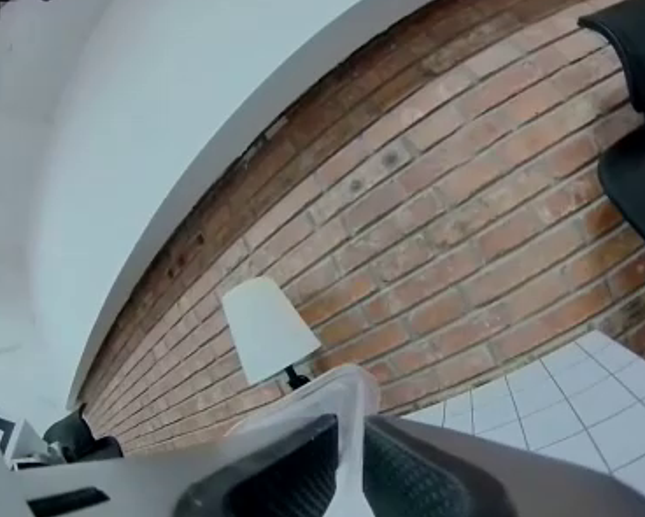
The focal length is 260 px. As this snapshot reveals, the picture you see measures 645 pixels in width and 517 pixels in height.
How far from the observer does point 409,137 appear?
0.481 meters

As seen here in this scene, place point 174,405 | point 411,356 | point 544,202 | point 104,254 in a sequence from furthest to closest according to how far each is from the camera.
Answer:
1. point 174,405
2. point 104,254
3. point 411,356
4. point 544,202

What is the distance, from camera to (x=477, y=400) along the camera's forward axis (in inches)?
14.13

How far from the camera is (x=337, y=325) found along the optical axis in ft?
1.819

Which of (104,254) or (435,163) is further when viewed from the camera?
(104,254)

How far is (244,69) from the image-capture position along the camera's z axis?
488 millimetres

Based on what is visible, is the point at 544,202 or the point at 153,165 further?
the point at 153,165

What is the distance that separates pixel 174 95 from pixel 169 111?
1.70 inches

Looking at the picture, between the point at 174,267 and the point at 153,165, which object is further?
the point at 174,267

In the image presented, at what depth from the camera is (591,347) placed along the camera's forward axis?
0.272 m

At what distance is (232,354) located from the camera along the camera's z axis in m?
0.711

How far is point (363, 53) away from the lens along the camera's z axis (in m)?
0.517

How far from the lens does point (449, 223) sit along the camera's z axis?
1.475 feet

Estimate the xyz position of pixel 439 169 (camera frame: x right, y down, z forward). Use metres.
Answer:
(0.212, -0.169, 0.457)

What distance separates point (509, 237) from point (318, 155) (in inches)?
16.43

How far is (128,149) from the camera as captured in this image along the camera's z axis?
28.35 inches

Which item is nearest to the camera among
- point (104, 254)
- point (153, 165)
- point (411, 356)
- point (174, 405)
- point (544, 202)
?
point (544, 202)

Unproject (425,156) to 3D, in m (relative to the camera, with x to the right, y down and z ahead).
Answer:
(0.189, -0.195, 0.469)

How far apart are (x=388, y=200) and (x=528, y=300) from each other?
1.045ft

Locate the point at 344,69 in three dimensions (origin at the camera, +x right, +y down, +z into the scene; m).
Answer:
(0.042, -0.426, 0.539)

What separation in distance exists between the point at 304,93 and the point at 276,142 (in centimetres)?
13.3

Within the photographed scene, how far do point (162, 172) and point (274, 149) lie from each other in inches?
11.37

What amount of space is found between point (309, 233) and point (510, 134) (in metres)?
0.445
